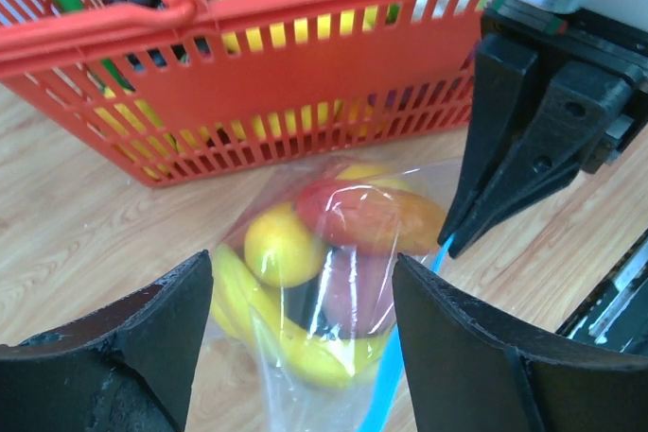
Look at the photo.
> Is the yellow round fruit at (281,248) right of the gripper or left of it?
Left
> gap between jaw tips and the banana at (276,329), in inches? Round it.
7 inches
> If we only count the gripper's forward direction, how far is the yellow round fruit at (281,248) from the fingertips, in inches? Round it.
4 inches
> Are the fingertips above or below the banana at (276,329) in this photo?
Above
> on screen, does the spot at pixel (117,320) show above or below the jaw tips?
Below
